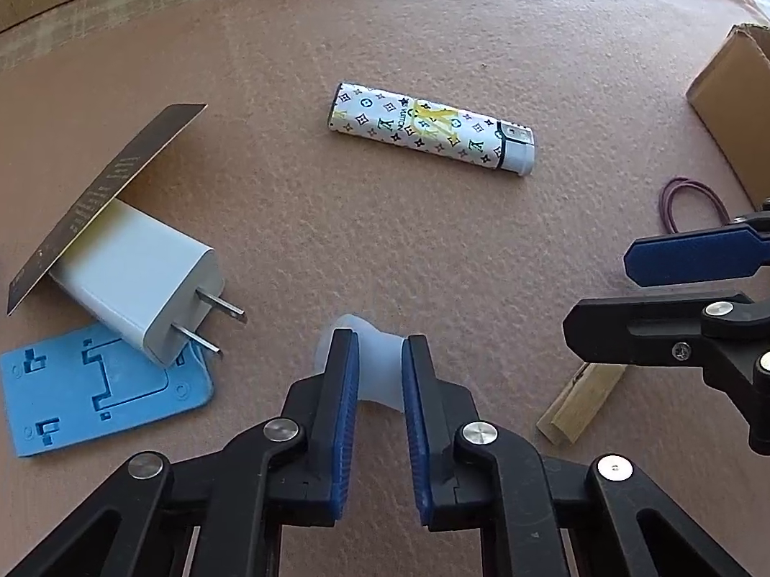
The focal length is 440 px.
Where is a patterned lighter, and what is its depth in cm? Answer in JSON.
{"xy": [367, 113], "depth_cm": 16.1}
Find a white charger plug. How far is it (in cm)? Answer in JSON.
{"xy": [151, 282], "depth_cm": 10.7}
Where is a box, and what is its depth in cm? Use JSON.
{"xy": [750, 113], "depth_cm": 17.3}
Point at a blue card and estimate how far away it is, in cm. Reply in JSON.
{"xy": [79, 385], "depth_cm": 10.8}
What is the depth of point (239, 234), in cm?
14.5
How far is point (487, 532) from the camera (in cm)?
6.2
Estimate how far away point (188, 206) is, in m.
0.15
